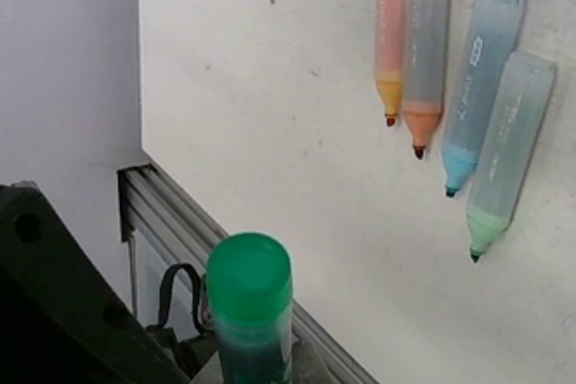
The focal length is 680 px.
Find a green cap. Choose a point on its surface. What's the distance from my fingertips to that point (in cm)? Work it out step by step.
Where the fingertips would meet: pixel (270, 357), depth ≈ 14.9 cm
Green cap: pixel (250, 289), depth ≈ 8.5 cm
Forward = object depth - fingertip depth = 8.5 - 14.9 = -6.4 cm
Right of the fingertips ≈ 0.0 cm
Down from the fingertips ≈ -1.6 cm
Total distance = √(forward² + right² + down²) = √((-6.4)² + 0.0² + (-1.6)²) = 6.6 cm
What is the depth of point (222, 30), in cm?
53.5
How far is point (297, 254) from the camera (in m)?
0.514
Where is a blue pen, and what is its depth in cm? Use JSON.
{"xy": [500, 6], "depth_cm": 29.5}
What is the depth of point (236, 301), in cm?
8.6
